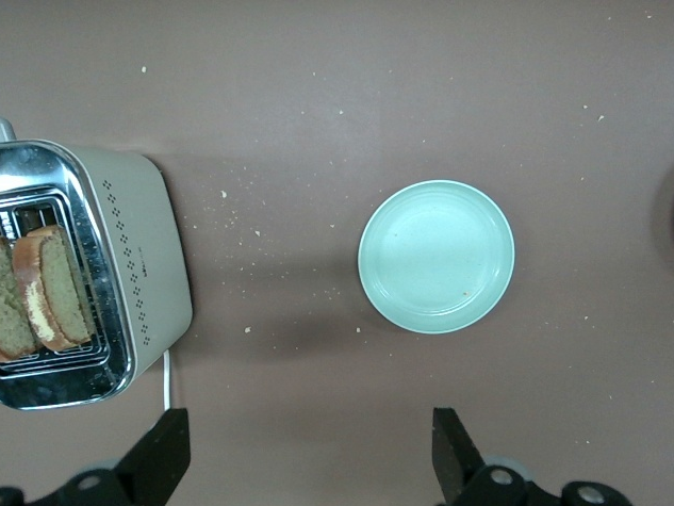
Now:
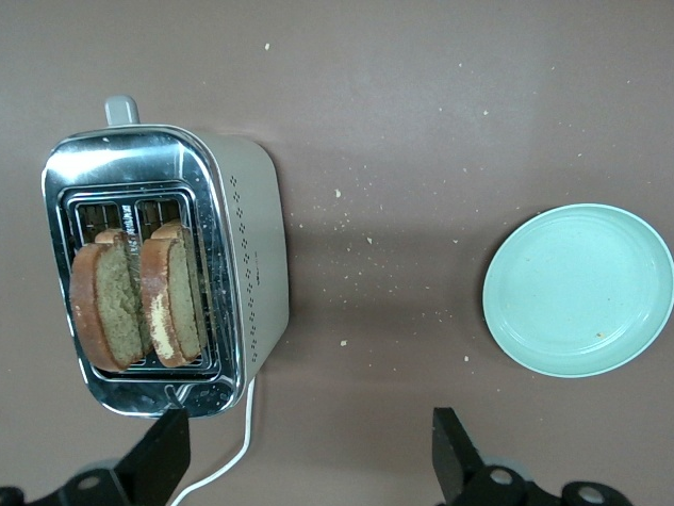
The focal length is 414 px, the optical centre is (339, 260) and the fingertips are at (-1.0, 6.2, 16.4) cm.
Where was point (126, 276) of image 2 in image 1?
[9, 276]
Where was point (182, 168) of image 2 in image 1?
[52, 175]
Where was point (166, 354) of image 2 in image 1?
[47, 336]
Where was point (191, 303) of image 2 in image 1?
[74, 294]
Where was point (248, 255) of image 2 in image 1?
[130, 249]
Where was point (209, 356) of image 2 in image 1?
[98, 341]
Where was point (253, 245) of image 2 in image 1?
[137, 241]
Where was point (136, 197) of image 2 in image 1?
[14, 205]
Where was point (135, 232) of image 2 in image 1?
[15, 236]
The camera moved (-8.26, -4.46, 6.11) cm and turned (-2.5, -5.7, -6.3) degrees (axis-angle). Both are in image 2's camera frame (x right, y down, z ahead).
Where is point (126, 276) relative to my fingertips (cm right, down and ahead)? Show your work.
Same point in image 1: (9, 276)
Lens distortion: small
Corrected for the turn = (9, 276) rotated by (2.5, 5.7, 6.3) degrees = (72, 226)
Parallax in x = 72 - 126 = -54 px
Pixels from centre = 72 - 339 = -267 px
Depth = (focal length * move right - pixels from centre * move ahead) / parallax = (414 * (-8.26) - (-267) * 6.11) / (-54) = (-3419.64 - (-1631.37)) / (-54) = -1788.27 / (-54) = 33.1 cm
Right of the camera ~ -17.2 cm
Down from the camera ~ 1.3 cm
From the fingertips = (right, down, depth) - fingertips = (-17.2, 1.3, 33.1) - (-1.0, 6.2, 16.4) = (-16.2, -4.9, 16.7) cm
Would the fingertips close on that exact spot? no
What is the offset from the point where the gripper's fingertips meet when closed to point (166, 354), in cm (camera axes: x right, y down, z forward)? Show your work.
Same point in image 1: (47, 336)
Lens distortion: small
Corrected for the turn = (47, 336) rotated by (2.5, 5.7, 6.3) degrees = (101, 285)
Parallax in y = 285 - 354 = -69 px
Pixels from centre = 285 - 260 = 25 px
Depth = (focal length * move down - pixels from centre * move ahead) / parallax = (414 * (-4.46) - 25 * 6.11) / (-69) = (-1846.44 - 152.75) / (-69) = -1999.19 / (-69) = 29.0 cm
Right of the camera = (x - centre x) * depth / focal length = (166 - 339) * 29.0 / 414 = -12.1 cm
Down from the camera = (y - centre y) * depth / focal length = (354 - 260) * 29.0 / 414 = 6.6 cm
From the fingertips = (right, down, depth) - fingertips = (-12.1, 6.6, 29.0) - (-1.0, 6.2, 16.4) = (-11.1, 0.4, 12.6) cm
Would the fingertips close on that exact spot? no
